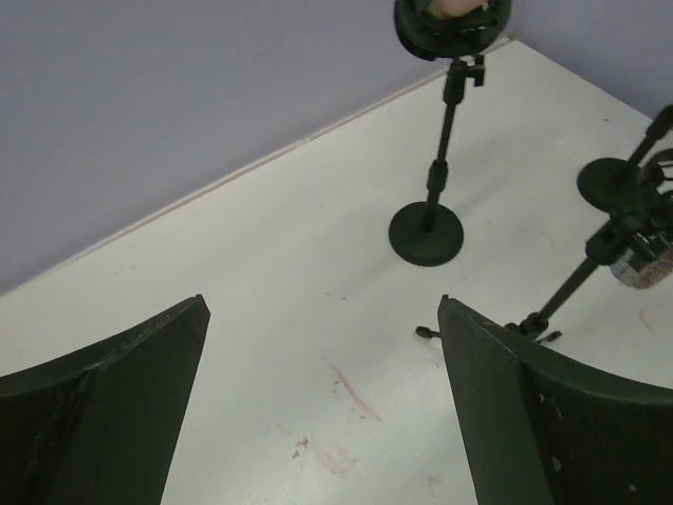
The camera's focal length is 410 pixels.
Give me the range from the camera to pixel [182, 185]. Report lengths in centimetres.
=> ~67.4 centimetres
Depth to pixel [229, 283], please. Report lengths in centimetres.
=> ~59.2 centimetres
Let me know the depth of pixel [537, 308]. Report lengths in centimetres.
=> ~54.6 centimetres
